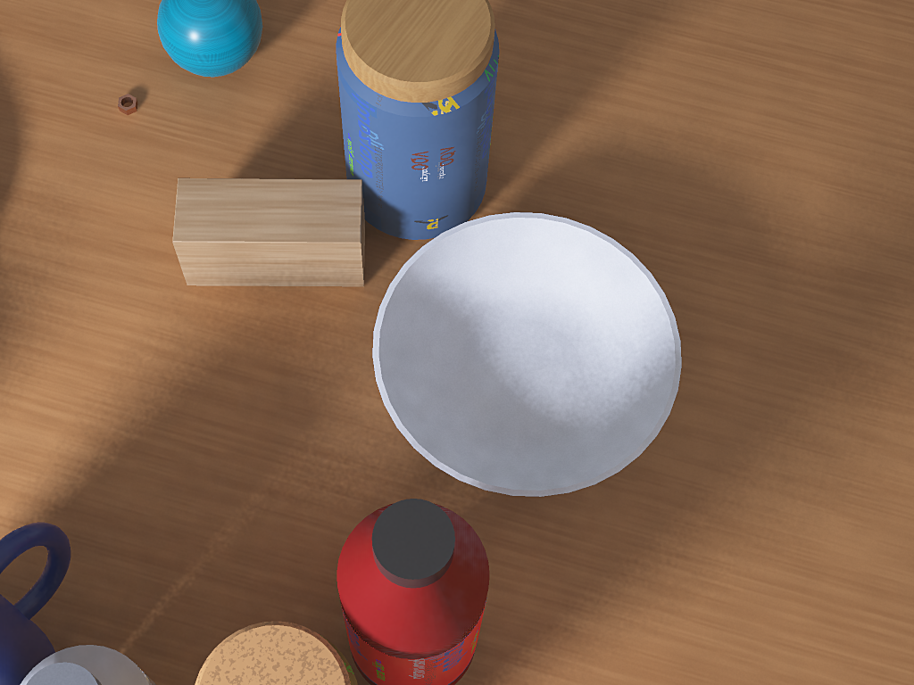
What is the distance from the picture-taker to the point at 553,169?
2.487 ft

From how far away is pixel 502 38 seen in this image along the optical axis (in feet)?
2.598

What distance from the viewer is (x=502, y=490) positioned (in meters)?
0.642

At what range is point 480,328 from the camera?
0.714 m

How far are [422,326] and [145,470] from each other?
0.508ft

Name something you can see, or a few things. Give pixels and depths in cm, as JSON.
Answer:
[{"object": "nut", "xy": [125, 100], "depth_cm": 76.5}, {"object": "bowl", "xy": [527, 354], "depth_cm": 70.9}]

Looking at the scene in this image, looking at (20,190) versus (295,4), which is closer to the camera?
(20,190)

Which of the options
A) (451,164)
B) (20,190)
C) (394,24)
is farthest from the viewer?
(20,190)

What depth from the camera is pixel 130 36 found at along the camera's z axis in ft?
2.575

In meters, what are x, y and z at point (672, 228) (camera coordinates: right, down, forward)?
(0.116, -0.061, 0.746)

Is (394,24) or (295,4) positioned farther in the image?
(295,4)

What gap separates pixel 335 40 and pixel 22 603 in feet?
1.171

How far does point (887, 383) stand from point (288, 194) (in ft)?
1.055

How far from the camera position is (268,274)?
711 millimetres

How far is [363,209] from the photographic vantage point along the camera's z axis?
2.352 ft

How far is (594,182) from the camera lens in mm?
756

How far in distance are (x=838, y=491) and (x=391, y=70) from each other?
304 millimetres

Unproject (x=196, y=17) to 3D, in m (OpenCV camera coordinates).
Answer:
(-0.137, -0.171, 0.727)
